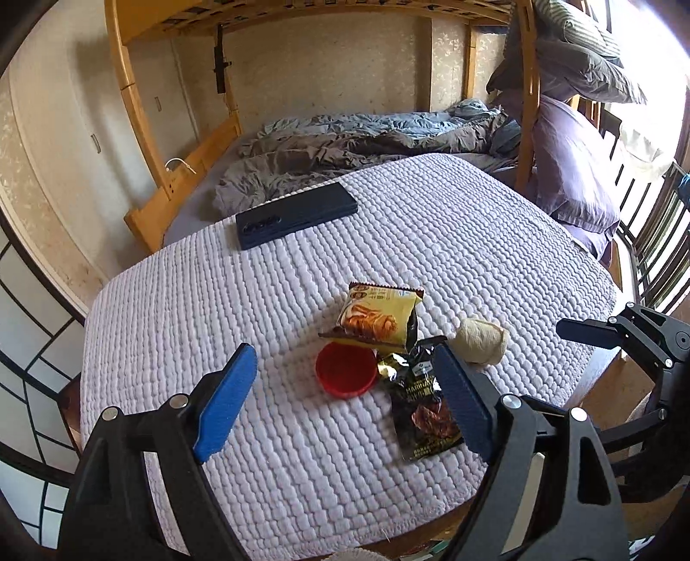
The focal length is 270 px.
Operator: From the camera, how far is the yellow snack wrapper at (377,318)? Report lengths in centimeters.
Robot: 18.3 centimeters
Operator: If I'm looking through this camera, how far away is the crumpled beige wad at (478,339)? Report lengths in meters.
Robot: 0.179 meters
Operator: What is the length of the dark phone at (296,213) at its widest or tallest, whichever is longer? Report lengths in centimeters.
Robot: 15.7 centimeters
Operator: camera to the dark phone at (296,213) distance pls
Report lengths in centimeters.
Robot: 32.3 centimeters
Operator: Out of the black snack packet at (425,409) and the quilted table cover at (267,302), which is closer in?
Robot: the black snack packet
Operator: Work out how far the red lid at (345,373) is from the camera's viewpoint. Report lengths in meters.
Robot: 0.193 meters
